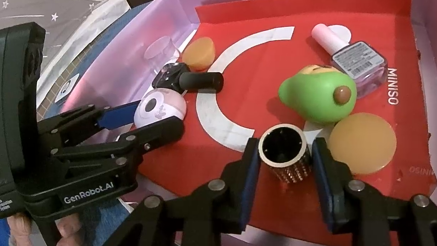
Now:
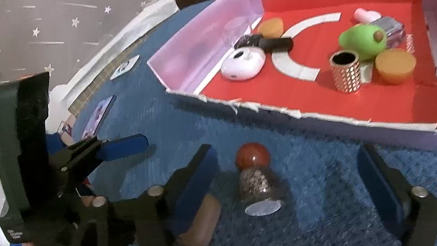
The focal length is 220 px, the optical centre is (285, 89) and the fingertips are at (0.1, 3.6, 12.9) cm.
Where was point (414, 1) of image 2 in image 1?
[400, 12]
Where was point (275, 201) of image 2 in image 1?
out of view
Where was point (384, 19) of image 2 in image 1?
[354, 48]
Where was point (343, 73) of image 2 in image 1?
[279, 175]
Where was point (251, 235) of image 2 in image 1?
out of view
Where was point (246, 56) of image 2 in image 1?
[159, 109]
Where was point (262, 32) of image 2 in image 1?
[187, 61]
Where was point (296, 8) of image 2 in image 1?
[238, 18]
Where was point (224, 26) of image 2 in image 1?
[148, 49]
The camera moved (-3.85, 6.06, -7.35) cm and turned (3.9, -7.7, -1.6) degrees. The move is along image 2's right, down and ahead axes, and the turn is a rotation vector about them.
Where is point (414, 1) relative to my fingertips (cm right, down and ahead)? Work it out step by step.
Same point in image 1: (400, 12)
Lens distortion: too large to triangulate
Depth ~ 24.6 cm
Right of the camera ~ 17.6 cm
Down from the camera ~ -12.0 cm
Offset = (right, down, depth) - fingertips = (17.6, -12.0, 24.6) - (0.1, 3.6, 12.9) = (17.5, -15.6, 11.7) cm
Between the fingers? no
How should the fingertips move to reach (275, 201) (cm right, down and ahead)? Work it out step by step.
Same point in image 1: out of view, so can't triangulate
Depth ~ 12.8 cm
Right of the camera ~ -0.7 cm
Down from the camera ~ 7.2 cm
Offset = (right, down, depth) - fingertips = (-0.7, 7.2, 12.8) - (0.1, 3.6, 12.9) = (-0.8, 3.6, -0.1) cm
Between the fingers? no
